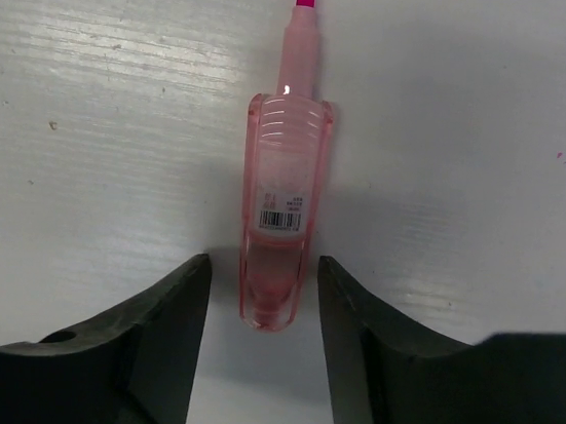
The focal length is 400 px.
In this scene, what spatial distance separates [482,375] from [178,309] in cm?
8.1

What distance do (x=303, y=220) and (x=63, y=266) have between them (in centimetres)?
9.3

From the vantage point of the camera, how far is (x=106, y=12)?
0.124 meters

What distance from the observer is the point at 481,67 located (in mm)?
130

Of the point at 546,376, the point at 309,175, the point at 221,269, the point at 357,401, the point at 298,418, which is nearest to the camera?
the point at 546,376

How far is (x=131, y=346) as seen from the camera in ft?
0.238

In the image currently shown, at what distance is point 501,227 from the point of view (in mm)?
147

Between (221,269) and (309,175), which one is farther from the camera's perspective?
(221,269)

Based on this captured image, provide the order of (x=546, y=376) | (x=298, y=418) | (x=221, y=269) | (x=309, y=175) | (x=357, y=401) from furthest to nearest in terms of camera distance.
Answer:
1. (x=298, y=418)
2. (x=221, y=269)
3. (x=309, y=175)
4. (x=357, y=401)
5. (x=546, y=376)

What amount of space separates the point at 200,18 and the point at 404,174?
8.4 cm

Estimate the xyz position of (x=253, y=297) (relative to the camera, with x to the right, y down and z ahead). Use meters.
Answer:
(-0.011, 0.031, 0.146)

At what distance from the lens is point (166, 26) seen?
4.94 inches

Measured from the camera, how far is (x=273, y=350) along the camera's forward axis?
161 mm

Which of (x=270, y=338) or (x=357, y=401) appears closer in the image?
(x=357, y=401)

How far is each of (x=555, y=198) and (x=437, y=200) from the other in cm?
4.2

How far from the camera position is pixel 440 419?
1.84 inches

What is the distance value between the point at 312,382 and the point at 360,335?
0.327 feet

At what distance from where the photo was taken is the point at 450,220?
0.146m

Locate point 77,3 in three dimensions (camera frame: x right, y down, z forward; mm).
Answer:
(-64, -65, 123)

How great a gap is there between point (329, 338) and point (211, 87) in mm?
87

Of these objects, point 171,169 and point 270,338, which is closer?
point 171,169

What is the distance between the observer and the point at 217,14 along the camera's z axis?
12.5 centimetres

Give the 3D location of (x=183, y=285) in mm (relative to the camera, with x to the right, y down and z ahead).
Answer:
(-27, 20, 110)
